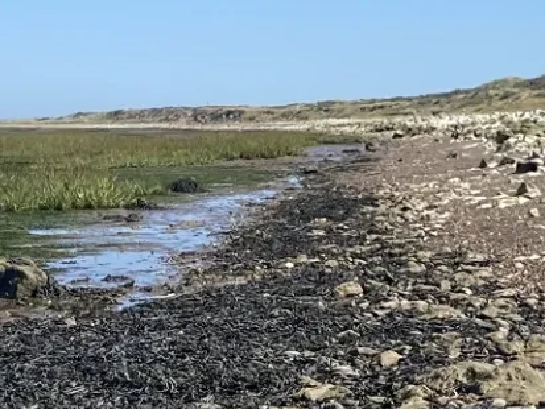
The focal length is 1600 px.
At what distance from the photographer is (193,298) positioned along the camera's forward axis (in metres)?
14.0

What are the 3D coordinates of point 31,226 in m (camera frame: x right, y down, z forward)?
(-3.56, 0.33, 23.78)

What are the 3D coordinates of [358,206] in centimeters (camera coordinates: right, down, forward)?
(132, 3, 2466)

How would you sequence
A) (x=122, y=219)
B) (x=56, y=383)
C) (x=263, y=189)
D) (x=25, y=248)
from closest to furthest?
(x=56, y=383) → (x=25, y=248) → (x=122, y=219) → (x=263, y=189)

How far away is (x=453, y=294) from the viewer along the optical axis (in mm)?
12941

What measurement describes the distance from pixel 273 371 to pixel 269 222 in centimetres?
1313

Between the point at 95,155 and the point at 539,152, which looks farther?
the point at 95,155

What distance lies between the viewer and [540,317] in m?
11.4

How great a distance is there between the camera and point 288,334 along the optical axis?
37.0 ft

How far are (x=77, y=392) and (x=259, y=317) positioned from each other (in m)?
3.04

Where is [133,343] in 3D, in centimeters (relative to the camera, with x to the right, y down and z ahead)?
(-97, 97, 1121)

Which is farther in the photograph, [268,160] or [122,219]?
[268,160]

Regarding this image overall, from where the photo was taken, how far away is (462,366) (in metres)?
8.96

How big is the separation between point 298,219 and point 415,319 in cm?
1136

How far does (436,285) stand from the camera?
44.8ft

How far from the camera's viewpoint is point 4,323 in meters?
12.8

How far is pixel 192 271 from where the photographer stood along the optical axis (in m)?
16.8

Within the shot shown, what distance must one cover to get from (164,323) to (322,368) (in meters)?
2.75

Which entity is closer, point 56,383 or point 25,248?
point 56,383

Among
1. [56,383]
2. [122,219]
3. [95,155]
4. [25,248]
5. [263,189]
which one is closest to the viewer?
[56,383]

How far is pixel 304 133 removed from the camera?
67214mm

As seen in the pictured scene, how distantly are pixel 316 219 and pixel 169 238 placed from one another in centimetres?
228

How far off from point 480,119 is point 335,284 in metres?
58.7
